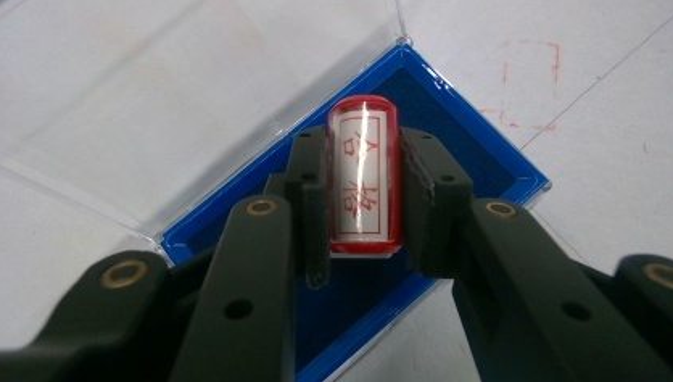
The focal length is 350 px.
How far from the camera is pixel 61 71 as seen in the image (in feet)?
0.590

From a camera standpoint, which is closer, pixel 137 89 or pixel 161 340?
pixel 161 340

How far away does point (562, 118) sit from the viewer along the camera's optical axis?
15.3 centimetres

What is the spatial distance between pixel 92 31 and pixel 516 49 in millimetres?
214

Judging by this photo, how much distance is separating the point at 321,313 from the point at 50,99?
17.4 cm

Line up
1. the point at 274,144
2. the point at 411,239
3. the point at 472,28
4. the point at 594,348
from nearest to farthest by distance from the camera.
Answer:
the point at 594,348 < the point at 411,239 < the point at 274,144 < the point at 472,28

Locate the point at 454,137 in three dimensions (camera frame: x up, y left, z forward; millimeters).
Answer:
(22, -48, 141)

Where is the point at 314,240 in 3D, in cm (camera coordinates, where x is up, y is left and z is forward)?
(-1.2, 0.5, 8.7)

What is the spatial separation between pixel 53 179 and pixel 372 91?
15.7 cm

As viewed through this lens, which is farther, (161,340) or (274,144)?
(274,144)

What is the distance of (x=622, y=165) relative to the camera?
147mm

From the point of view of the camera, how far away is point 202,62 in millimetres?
174

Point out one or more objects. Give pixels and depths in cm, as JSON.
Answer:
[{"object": "open ink-pad case", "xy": [482, 150], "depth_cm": 13.9}, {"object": "red cylindrical stamp", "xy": [363, 176], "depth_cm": 10.3}]

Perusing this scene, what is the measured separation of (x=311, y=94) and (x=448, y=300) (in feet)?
0.360

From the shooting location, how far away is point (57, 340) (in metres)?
0.048

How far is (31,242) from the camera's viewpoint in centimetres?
16.2

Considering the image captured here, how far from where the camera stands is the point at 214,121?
167 millimetres

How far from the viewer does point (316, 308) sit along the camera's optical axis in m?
0.133
